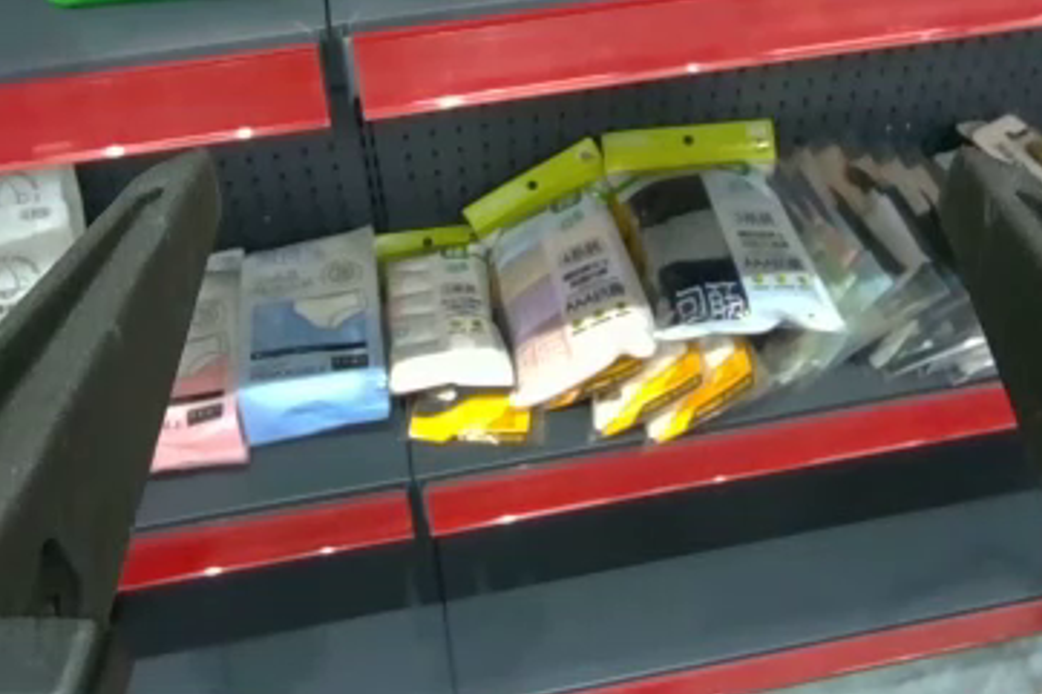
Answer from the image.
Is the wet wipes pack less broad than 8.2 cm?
no

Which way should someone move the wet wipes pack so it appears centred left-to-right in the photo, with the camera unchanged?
right

